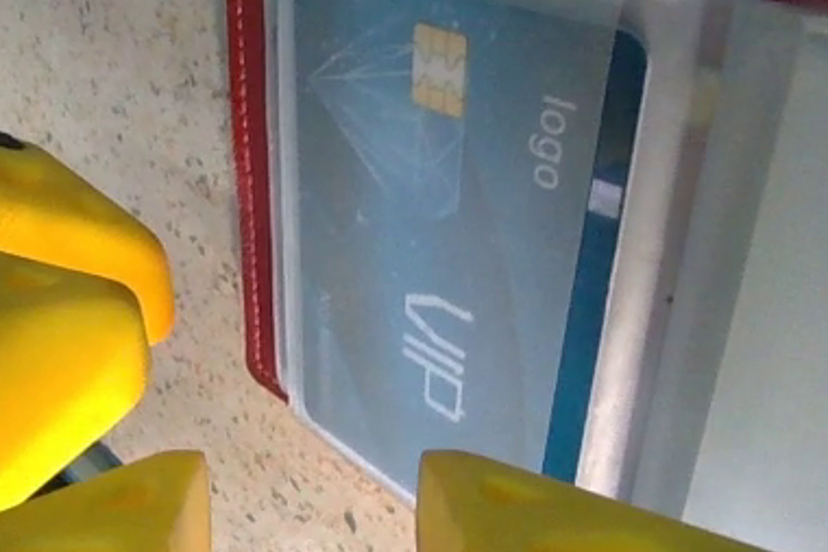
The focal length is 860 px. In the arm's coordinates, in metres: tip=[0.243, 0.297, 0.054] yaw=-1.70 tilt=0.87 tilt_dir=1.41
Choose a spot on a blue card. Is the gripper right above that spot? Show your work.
Blue card: pixel (473, 210)
Spot straight below the gripper: (514, 362)
Gap right in the image: about -0.009 m
Gap up in the image: about 0.019 m
Image right, in the arm's axes = (cos(yaw), sin(yaw)) = (cos(-1.70), sin(-1.70)) = (-0.129, -0.992)
Image up, in the arm's axes = (-sin(yaw), cos(yaw)) = (0.992, -0.129)
Move = gap right * image right + gap up * image up = -0.009 * (-0.129, -0.992) + 0.019 * (0.992, -0.129) = (0.020, 0.006) m
Goal = tip + move = (0.243, 0.297) + (0.020, 0.006) = (0.263, 0.303) m
Distance to move = sqrt(0.020^2 + 0.006^2) = 0.021 m
Lined up (within 0.02 m)? 0.021 >= 0.02, so no
